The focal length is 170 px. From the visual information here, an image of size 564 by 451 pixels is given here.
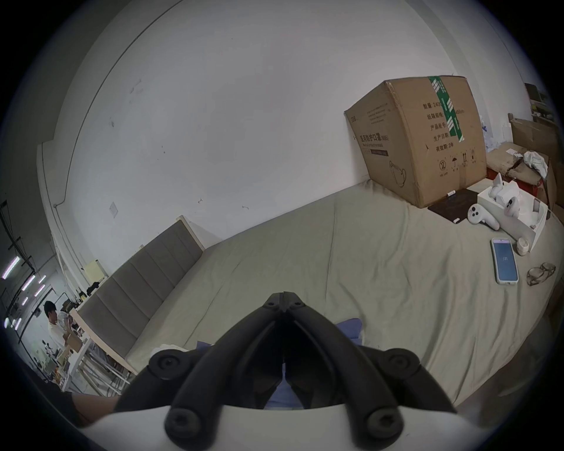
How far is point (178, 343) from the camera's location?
1.477 ft

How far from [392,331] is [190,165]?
4.837 ft

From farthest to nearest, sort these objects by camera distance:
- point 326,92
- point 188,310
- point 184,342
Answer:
1. point 326,92
2. point 188,310
3. point 184,342

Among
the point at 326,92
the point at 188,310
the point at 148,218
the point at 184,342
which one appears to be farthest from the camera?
the point at 148,218

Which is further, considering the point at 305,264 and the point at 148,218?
the point at 148,218

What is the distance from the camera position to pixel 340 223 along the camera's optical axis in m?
0.717

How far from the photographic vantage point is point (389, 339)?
0.761 ft

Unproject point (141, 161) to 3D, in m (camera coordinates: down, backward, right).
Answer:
(-0.611, -1.134, -1.334)

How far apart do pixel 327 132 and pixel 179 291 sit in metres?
1.398

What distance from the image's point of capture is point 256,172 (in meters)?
1.128

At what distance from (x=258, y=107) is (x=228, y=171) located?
1.634 ft

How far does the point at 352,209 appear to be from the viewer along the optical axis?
2.541ft

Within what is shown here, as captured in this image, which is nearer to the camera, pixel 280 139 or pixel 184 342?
pixel 184 342

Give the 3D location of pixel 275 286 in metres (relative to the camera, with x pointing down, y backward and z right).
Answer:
(0.208, -0.545, -0.020)

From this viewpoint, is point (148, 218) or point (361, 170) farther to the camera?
point (148, 218)

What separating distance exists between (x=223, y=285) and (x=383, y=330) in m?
0.663

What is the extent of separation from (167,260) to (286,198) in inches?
38.90

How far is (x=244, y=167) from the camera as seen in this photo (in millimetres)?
1120

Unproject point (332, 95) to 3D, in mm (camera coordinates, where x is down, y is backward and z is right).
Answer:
(-854, -842, 334)

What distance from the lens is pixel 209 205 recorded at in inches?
50.03

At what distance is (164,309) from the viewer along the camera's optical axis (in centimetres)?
73.6

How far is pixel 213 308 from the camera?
57.9 centimetres

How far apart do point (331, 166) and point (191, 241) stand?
50.19 inches
